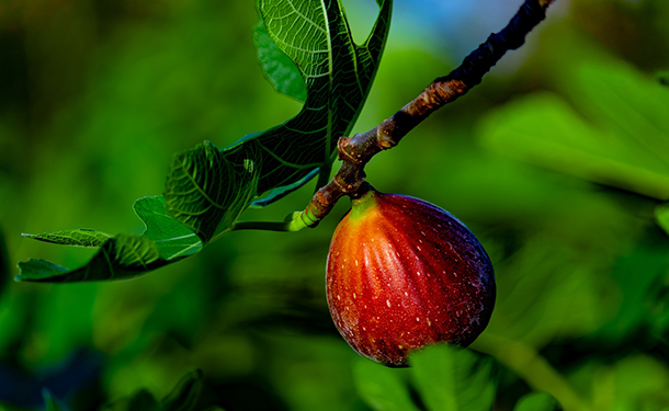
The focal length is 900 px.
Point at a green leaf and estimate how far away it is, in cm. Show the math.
Position in the image: (123, 249)
Edges: (18, 280), (191, 231)
Span in the image = √((191 - 18)² + (280 - 231)²) = 180 px
True span ≈ 4.8 cm
Depth = focal length × true span / span in the image = 900 × 4.8 / 180 = 24.0 cm
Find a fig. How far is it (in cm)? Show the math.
Position in the image: (407, 278)
Edges: (337, 230), (482, 331)
Span in the image = √((482 - 337)² + (331 - 230)²) = 177 px
True span ≈ 5.2 cm
Depth = focal length × true span / span in the image = 900 × 5.2 / 177 = 26.4 cm
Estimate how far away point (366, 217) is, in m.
0.274
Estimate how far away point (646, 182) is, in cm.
32.3
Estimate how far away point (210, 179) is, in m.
0.237
